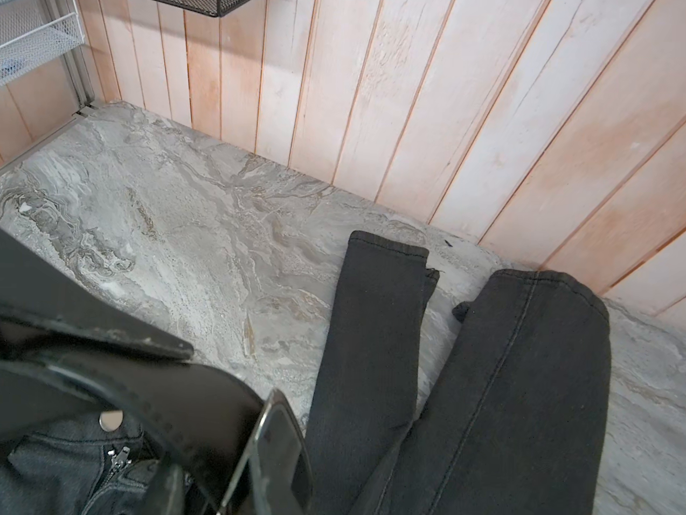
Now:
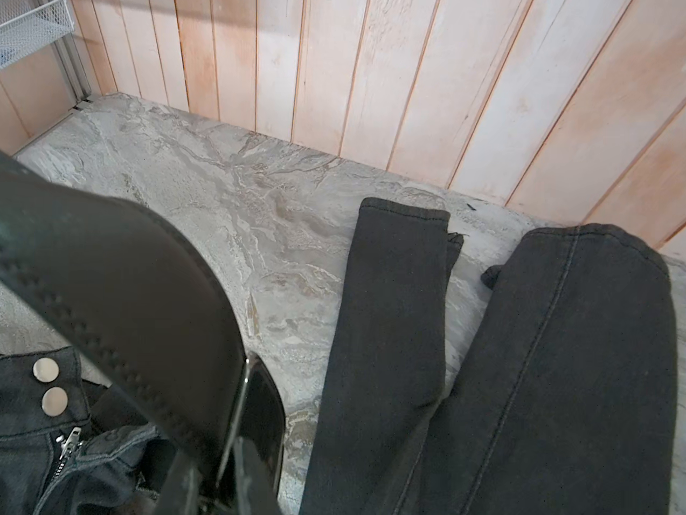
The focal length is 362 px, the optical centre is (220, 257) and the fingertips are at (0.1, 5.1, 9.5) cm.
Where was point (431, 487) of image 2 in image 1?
[400, 499]
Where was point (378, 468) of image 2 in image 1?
[356, 482]
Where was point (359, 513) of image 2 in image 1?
out of view
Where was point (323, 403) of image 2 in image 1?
[309, 421]
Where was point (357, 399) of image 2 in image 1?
[340, 419]
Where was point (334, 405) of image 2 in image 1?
[320, 424]
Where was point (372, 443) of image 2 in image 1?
[352, 459]
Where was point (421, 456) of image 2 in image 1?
[393, 473]
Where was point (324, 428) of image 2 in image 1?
[310, 444]
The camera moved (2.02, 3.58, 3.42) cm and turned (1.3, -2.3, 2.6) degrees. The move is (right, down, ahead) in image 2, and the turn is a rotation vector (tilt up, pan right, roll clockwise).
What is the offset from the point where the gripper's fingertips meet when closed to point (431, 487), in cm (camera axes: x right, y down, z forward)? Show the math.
Match in image 1: (400, 499)
Lens distortion: small, but non-square pixels can throw off triangulation
Depth: about 26.9 cm
Right of the camera: about 15.8 cm
Down from the camera: about 16.0 cm
Offset = (right, down, depth) - fingertips = (15.8, 16.0, 26.9) - (0.1, 5.1, 9.5) = (15.7, 10.9, 17.4) cm
Between the fingers? no
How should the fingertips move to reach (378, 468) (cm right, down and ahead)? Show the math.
Match in image 1: (356, 482)
Lens distortion: small, but non-square pixels can throw off triangulation
Depth: about 28.4 cm
Right of the camera: about 12.5 cm
Down from the camera: about 15.5 cm
Offset = (right, down, depth) - fingertips = (12.5, 15.5, 28.4) - (0.1, 5.1, 9.5) = (12.4, 10.4, 18.9) cm
Between the fingers? no
